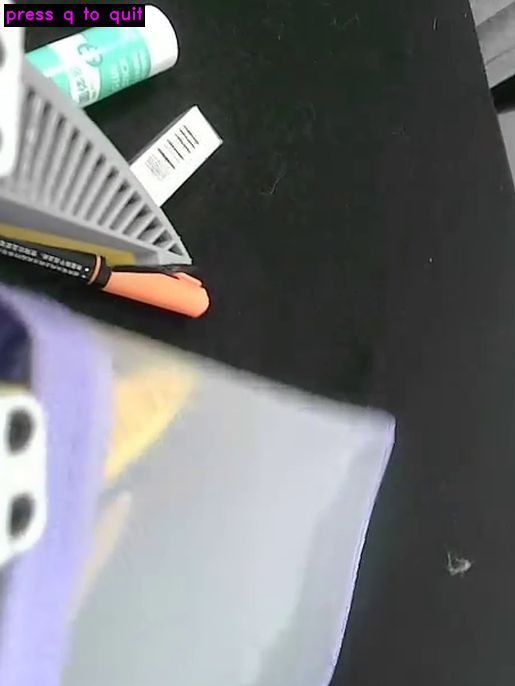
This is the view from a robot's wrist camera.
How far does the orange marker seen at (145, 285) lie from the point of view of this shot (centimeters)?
~18.6 cm.

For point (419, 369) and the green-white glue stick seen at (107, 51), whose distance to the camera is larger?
Point (419, 369).

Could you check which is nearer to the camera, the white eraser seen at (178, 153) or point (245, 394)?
The white eraser seen at (178, 153).

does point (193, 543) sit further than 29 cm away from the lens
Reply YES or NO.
NO.

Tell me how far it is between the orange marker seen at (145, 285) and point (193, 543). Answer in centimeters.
~10.0 cm.

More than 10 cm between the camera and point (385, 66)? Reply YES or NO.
YES.

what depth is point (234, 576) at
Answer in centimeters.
~21.3 cm.

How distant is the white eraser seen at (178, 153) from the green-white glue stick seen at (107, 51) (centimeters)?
~3.8 cm.

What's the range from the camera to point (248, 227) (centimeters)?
~22.7 cm.

